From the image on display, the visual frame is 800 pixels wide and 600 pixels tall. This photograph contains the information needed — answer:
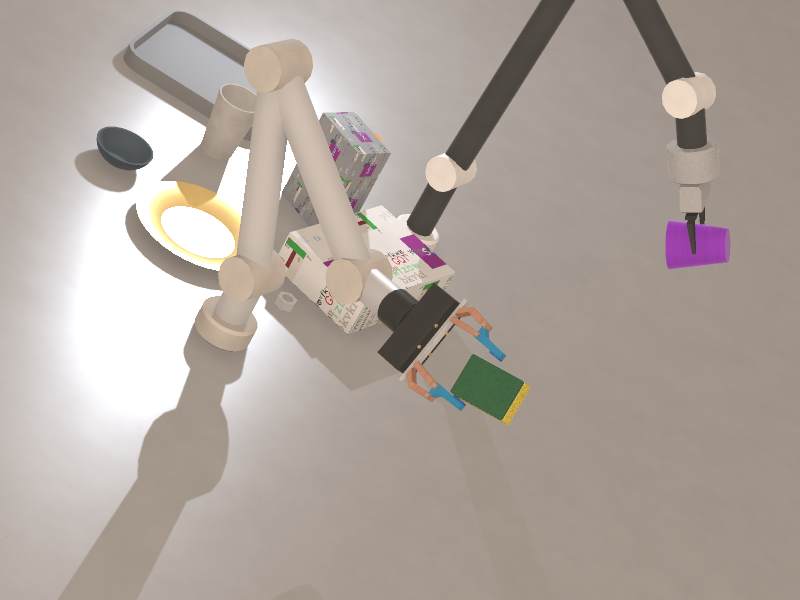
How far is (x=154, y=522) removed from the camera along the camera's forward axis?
3.17 meters

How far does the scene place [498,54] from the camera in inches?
179.02

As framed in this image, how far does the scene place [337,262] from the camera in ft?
11.23

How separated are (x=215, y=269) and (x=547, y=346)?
0.54 m

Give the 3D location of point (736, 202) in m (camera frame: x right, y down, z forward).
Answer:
(0.573, -0.166, 4.508)

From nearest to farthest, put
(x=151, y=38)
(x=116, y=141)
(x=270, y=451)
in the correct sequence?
(x=270, y=451)
(x=116, y=141)
(x=151, y=38)

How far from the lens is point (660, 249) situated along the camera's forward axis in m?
4.26

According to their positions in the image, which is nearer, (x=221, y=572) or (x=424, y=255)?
(x=221, y=572)

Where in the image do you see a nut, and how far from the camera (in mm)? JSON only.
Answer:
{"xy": [285, 301], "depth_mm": 3641}

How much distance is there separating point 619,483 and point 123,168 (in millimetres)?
823

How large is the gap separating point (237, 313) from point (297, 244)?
23.0 cm

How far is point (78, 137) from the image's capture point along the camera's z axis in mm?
3760

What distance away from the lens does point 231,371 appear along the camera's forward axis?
3.48 meters

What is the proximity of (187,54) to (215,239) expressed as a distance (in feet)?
1.56

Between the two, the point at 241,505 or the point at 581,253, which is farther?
the point at 581,253

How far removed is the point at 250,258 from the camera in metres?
3.45

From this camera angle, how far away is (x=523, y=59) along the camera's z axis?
371.8 centimetres

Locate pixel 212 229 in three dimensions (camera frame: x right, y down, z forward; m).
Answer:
(-0.263, -0.099, 3.719)
